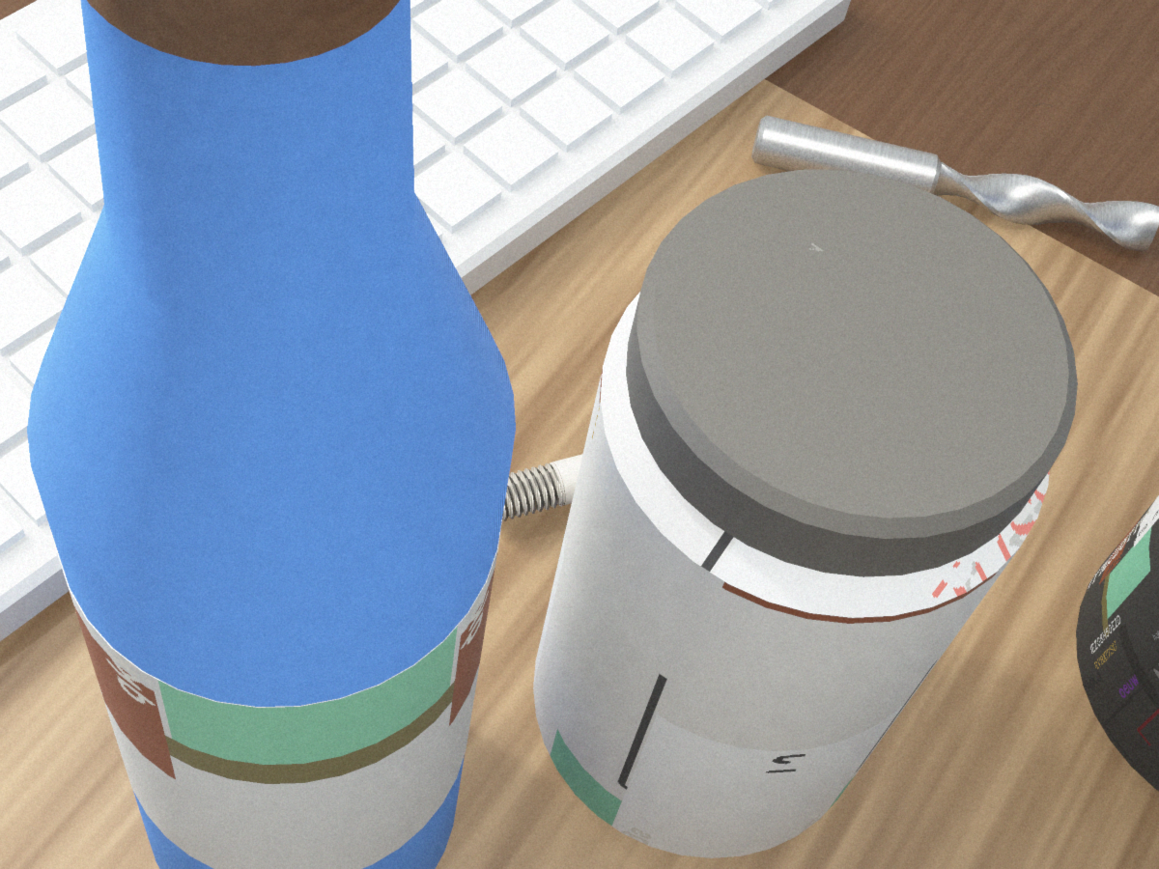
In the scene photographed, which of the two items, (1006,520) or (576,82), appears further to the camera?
(576,82)

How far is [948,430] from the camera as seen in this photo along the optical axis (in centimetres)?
22.5

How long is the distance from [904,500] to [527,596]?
0.147 m

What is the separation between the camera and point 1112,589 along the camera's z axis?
0.340 metres

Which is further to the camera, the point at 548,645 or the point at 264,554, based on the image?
the point at 548,645

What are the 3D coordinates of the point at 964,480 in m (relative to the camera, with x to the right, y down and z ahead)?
(0.051, 0.006, 0.221)

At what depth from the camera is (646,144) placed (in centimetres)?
40.9

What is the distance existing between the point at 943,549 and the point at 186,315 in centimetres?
10.9

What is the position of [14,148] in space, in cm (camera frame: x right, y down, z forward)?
(-12.9, -6.5, 37.9)

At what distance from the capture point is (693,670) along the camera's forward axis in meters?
0.256

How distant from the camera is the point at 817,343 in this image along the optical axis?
0.230 m

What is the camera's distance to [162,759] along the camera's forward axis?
0.784 ft

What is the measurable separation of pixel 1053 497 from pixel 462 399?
0.226 meters

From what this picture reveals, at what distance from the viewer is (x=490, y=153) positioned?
1.294 feet

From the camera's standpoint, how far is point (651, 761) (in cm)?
28.9

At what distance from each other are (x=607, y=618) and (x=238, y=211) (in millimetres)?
130

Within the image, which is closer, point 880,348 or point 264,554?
point 264,554
